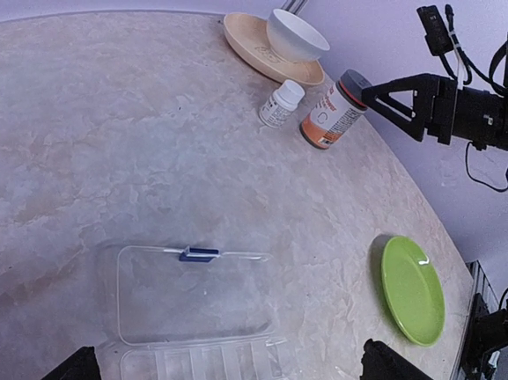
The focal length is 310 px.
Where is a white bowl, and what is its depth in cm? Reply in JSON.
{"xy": [295, 41], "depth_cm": 44.1}
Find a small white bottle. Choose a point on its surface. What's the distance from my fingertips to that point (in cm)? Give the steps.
Where the fingertips would meet: at (231, 365), depth ≈ 9.4 cm
Small white bottle: at (282, 103), depth ≈ 34.7 cm
Ahead = object depth − fingertip depth = 34.7 − 9.4 = 25.3 cm
Right of the fingertips ≈ 6.3 cm
Down from the fingertips ≈ -17.8 cm
Distance = √(ahead² + right² + down²) = √(25.3² + 6.3² + (-17.8)²) = 31.6 cm
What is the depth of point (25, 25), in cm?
27.8
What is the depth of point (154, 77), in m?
0.328
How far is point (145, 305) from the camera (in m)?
0.205
